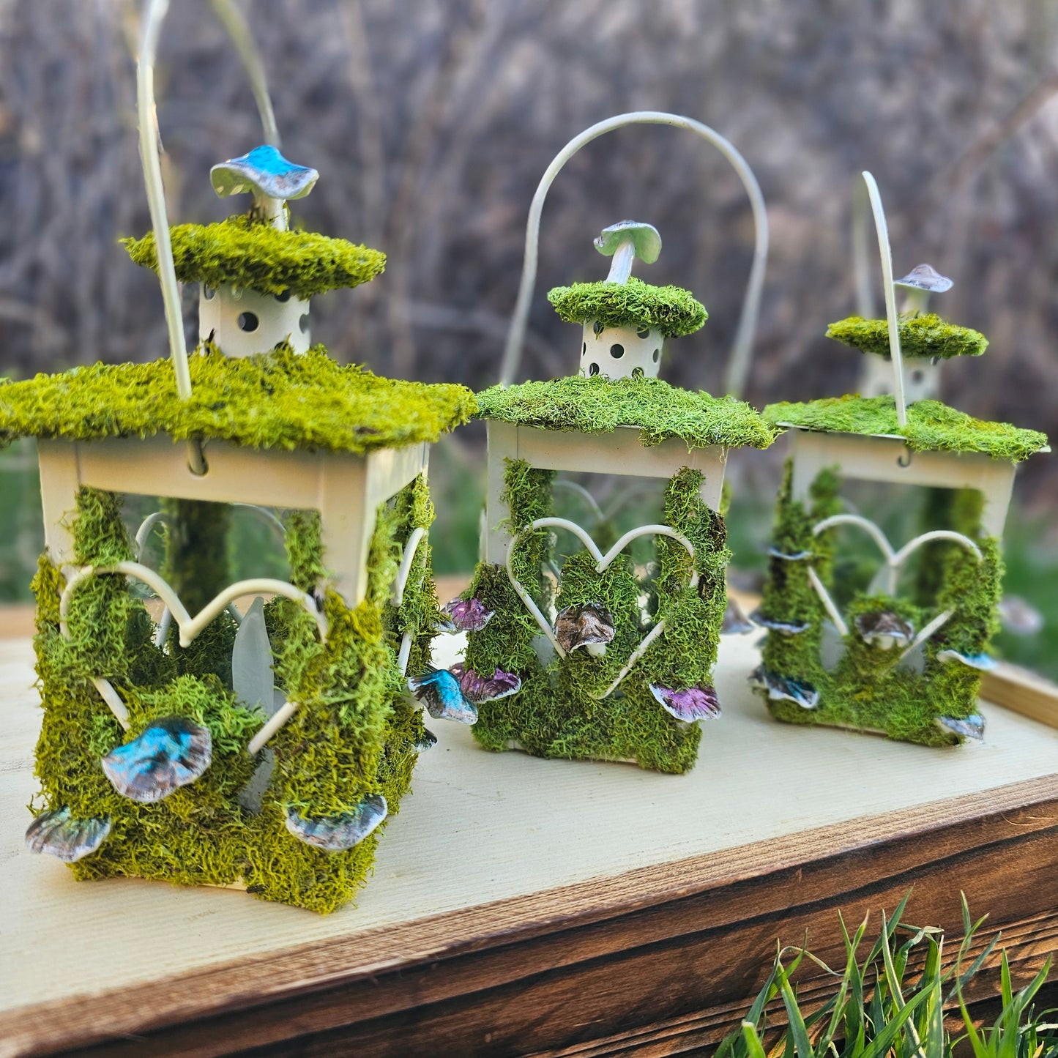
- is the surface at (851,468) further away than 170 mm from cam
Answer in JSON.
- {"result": true}
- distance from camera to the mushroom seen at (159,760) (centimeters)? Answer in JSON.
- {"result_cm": 30.3}
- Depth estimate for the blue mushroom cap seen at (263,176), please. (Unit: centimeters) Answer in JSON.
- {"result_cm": 30.8}
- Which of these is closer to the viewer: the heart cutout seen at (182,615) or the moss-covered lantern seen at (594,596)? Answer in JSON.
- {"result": "heart cutout"}
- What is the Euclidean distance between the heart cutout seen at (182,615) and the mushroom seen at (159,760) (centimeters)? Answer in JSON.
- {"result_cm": 3.1}
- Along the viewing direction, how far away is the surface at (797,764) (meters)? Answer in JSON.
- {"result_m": 0.394}
